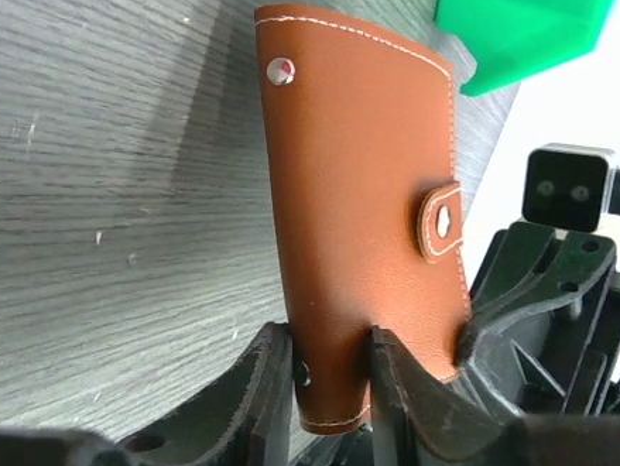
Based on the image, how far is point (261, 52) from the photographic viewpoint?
0.444 ft

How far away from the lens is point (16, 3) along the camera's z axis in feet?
0.31

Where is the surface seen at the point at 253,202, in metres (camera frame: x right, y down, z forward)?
(-0.019, -0.010, 0.191)

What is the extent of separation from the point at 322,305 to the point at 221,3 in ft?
0.25

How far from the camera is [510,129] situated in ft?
2.22

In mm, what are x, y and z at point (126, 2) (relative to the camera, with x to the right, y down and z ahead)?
(-36, -46, 114)

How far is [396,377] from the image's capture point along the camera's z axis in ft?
0.33

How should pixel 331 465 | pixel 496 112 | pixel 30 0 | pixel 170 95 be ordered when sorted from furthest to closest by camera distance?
pixel 496 112 > pixel 331 465 > pixel 170 95 > pixel 30 0

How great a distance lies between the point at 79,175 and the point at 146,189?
0.02 metres

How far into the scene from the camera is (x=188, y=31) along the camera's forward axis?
133 millimetres

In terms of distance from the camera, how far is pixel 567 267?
9.25 inches

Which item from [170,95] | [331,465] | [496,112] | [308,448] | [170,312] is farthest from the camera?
[496,112]

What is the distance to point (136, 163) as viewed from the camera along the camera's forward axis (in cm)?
13.3

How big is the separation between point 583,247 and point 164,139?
195 mm

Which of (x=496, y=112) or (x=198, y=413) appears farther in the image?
(x=496, y=112)

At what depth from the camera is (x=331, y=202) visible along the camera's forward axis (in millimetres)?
137

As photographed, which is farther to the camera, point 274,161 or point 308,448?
point 308,448

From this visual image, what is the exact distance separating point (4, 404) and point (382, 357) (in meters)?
0.08

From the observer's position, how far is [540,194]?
0.960ft

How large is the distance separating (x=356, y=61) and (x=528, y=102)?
59.4 cm

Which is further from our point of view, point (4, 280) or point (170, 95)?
point (170, 95)

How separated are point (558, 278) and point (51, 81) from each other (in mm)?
202

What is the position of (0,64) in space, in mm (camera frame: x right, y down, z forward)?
(-51, -28, 97)
